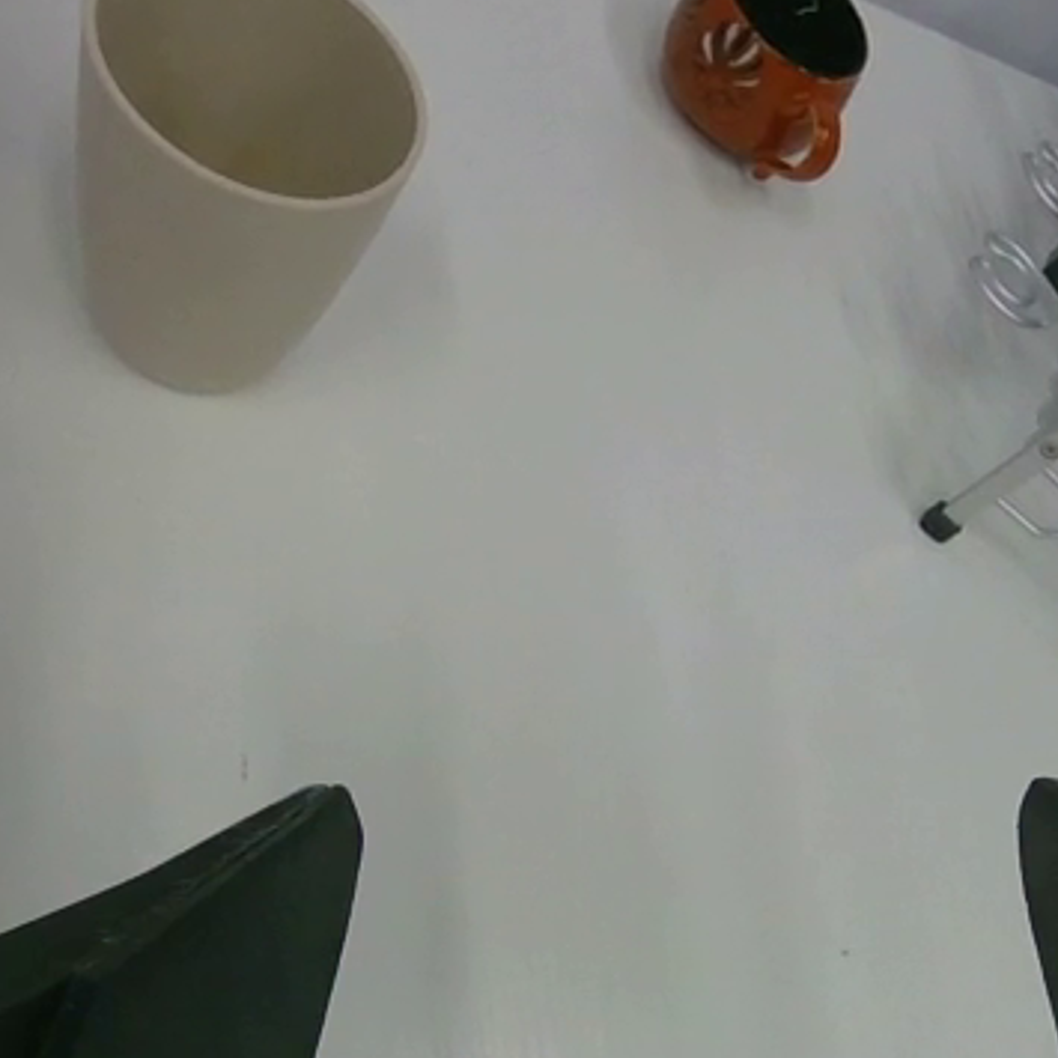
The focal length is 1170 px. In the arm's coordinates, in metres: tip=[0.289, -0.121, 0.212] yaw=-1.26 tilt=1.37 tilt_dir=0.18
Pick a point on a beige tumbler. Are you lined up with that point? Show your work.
Beige tumbler: at (245, 156)
Going straight down, the gripper lands at: (309, 1029)
Gap right in the image ≈ -0.065 m
Gap up in the image ≈ 0.231 m
Image right, in the arm's axes = (cos(yaw), sin(yaw)) = (cos(-1.26), sin(-1.26)) = (0.306, -0.952)
Image up, in the arm's axes = (-sin(yaw), cos(yaw)) = (0.952, 0.306)
Move = gap right × image right + gap up × image up = -0.065 × (0.306, -0.952) + 0.231 × (0.952, 0.306) = (0.200, 0.133) m
New position = tip + move = (0.289, -0.121) + (0.200, 0.133) = (0.489, 0.012) m
Length of the move = √(0.200² + 0.133²) = 0.240 m
Lined up (within 0.02 m)? 0.240 ≥ 0.02, so no
